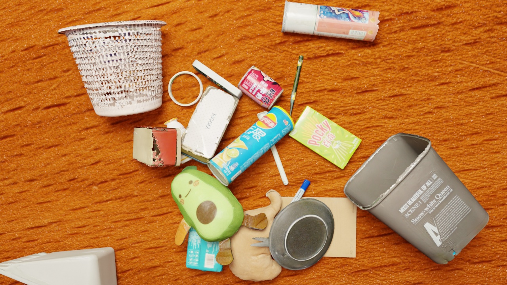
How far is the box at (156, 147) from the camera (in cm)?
82.9
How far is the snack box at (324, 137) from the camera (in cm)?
88.1
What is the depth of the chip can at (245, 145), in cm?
82.5
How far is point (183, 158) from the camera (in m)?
0.853
